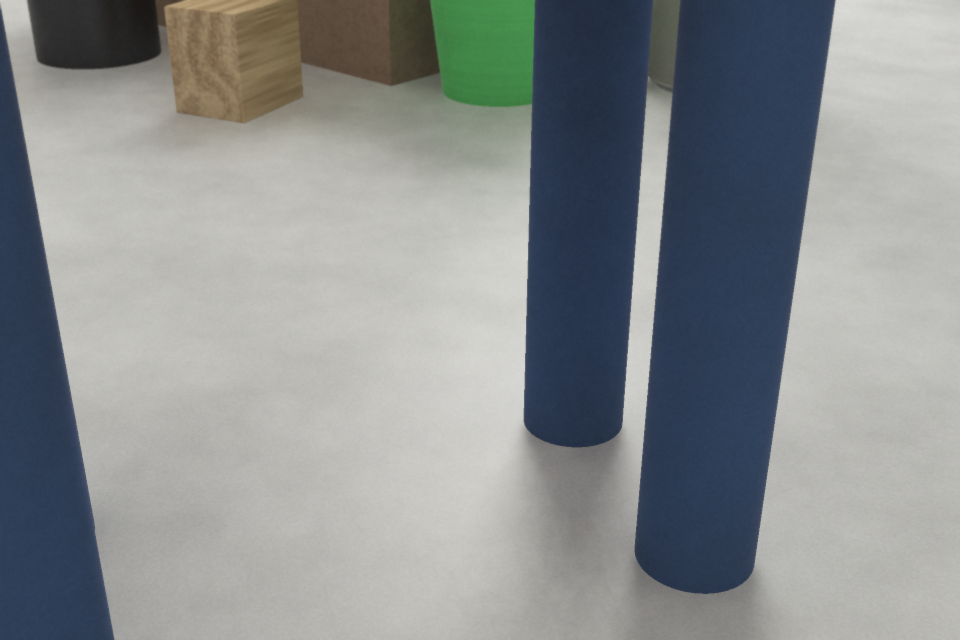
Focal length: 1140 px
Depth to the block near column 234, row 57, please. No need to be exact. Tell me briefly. It's 56 centimetres away.
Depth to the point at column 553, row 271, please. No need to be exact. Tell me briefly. It's 29 centimetres away.
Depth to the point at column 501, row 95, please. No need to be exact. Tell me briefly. It's 59 centimetres away.
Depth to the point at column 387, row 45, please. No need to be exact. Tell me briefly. It's 62 centimetres away.
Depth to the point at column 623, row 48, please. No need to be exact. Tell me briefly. It's 26 centimetres away.
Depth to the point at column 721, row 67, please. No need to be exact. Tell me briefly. It's 21 centimetres away.
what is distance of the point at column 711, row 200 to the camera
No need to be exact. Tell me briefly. Somewhere near 22 centimetres.
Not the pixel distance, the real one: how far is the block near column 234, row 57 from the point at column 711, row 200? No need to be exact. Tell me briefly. It comes to 39 centimetres.
